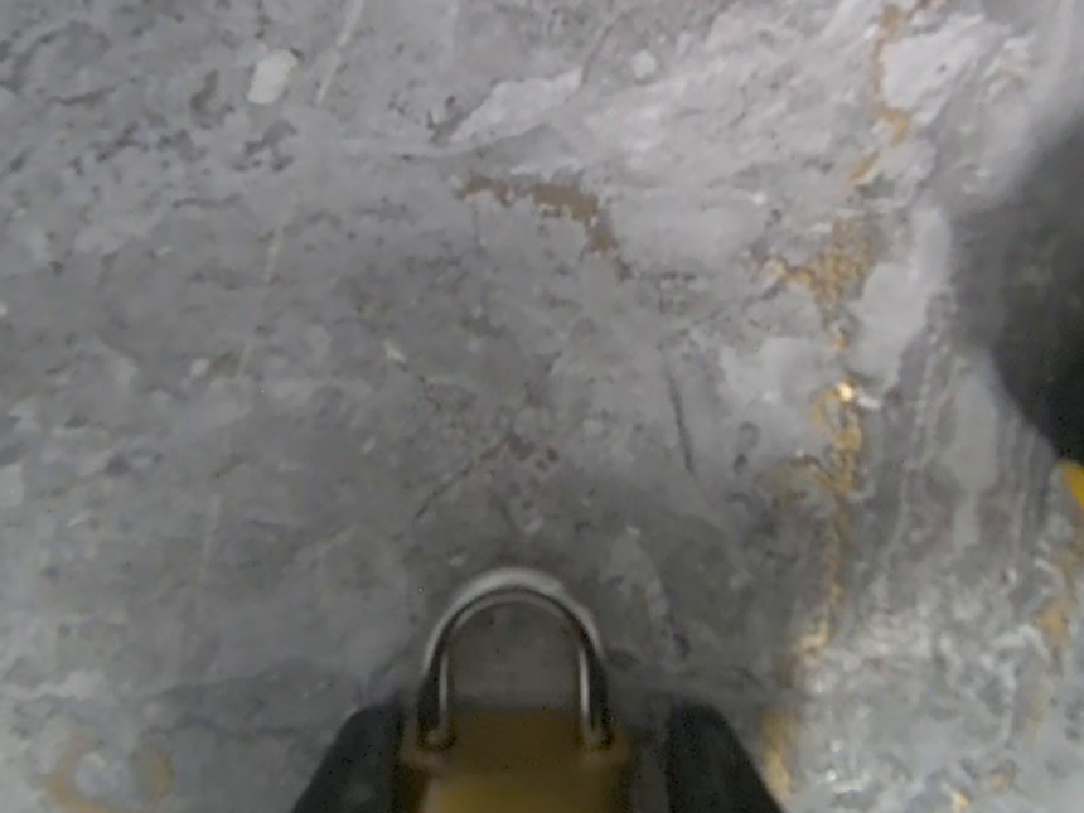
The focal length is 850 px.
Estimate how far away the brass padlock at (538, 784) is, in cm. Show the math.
True span: about 2.4 cm
Edge pixels: (402, 784), (627, 784)
Span in pixels = 627 - 402 = 225 px
Distance = focal length * true span / span in pixels = 850 * 2.4 / 225 = 9.1 cm
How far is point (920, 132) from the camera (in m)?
0.09
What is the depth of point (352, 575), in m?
0.10
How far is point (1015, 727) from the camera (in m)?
0.10
